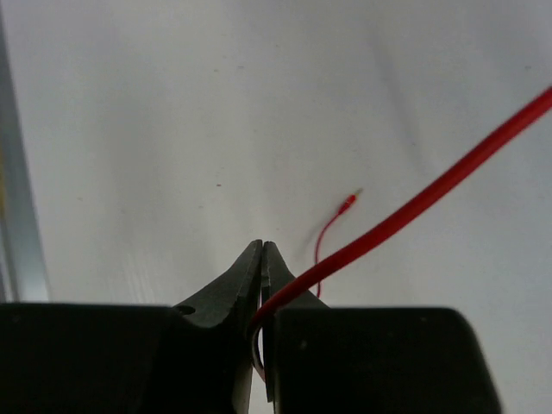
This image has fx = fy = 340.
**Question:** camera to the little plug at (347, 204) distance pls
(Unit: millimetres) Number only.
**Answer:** 316

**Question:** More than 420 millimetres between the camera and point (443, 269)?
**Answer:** no

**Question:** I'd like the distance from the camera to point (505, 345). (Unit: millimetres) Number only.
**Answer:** 307

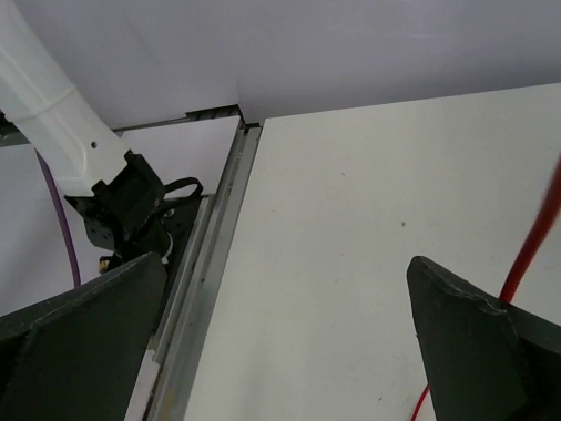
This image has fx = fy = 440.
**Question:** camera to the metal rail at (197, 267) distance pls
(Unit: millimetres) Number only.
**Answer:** 533

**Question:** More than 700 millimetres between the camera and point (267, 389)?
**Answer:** no

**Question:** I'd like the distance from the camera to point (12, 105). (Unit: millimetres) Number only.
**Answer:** 375

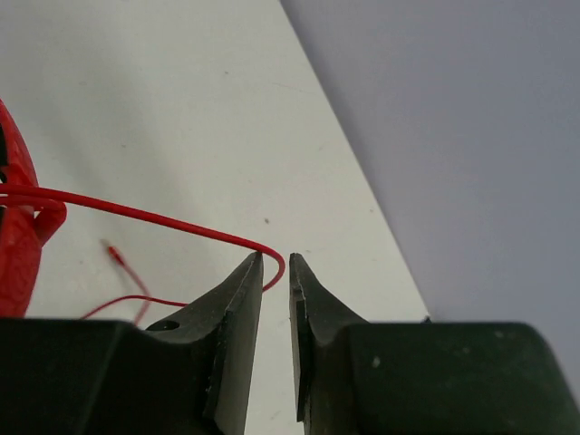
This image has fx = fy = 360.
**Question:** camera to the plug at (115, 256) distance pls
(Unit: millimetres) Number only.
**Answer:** 343

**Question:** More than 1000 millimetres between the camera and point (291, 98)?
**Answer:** no

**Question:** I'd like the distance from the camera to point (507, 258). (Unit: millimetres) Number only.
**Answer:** 481

